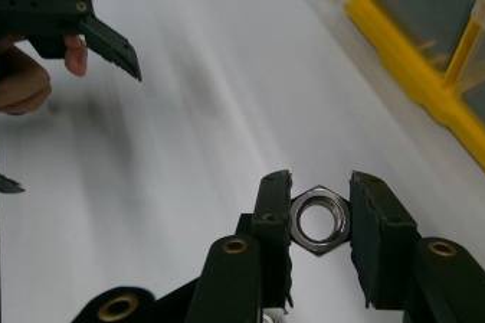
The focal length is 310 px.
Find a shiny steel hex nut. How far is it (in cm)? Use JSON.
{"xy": [320, 196], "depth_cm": 9.8}
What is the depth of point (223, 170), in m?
0.25
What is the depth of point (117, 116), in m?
0.28
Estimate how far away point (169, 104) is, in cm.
28.2
